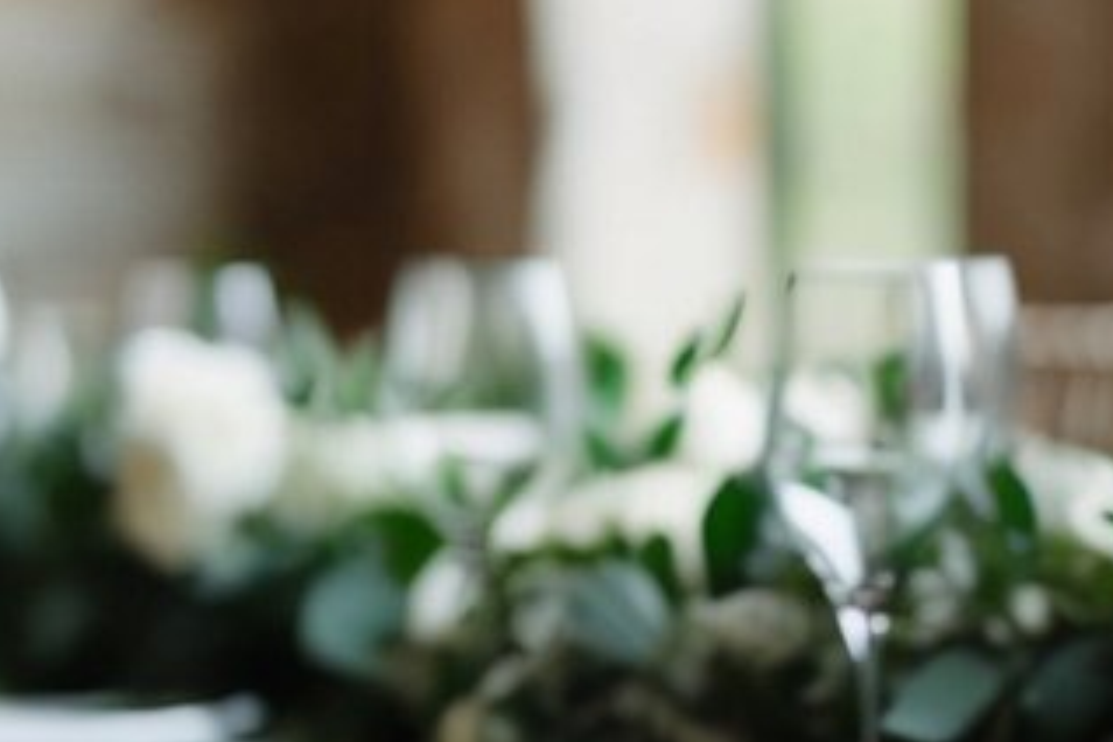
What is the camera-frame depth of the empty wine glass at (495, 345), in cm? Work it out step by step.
Opposite edges: (383, 356), (582, 356)
Real size across the line of sight ≈ 10.0 cm
Apparent size = 582 − 383 = 199 px
Focal length ≈ 4990 px
Depth = focal length × real size / apparent size = 4990 × 10.0 / 199 = 250.8 cm
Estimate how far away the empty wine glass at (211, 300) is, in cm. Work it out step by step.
Opposite edges: (122, 296), (281, 316)
Real size across the line of sight ≈ 11.2 cm
Apparent size = √((281 − 122)² + (316 − 296)²) = 160 px
Depth = focal length × real size / apparent size = 4990 × 11.2 / 160 = 349.3 cm
